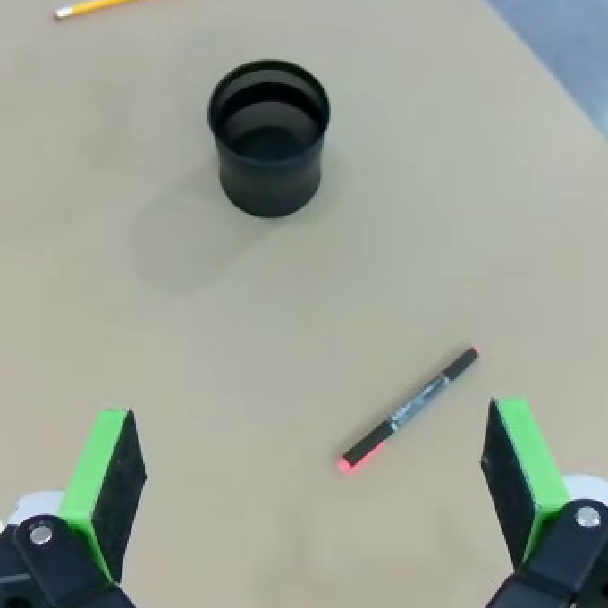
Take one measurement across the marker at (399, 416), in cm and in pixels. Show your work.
Actual span ≈ 13.4 cm
Edges: (341, 469), (475, 349)
Span in the image = √((475 − 341)² + (469 − 349)²) = 180 px
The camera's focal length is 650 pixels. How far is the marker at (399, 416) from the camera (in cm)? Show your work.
Distance = focal length × actual span ÷ span in the image = 650 × 13.4 ÷ 180 = 48.4 cm
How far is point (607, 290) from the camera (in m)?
0.498
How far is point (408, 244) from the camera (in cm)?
50.6
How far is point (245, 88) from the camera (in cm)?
45.6
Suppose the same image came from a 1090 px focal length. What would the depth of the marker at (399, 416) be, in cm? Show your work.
Distance = focal length × actual span ÷ span in the image = 1090 × 13.4 ÷ 180 = 81.1 cm
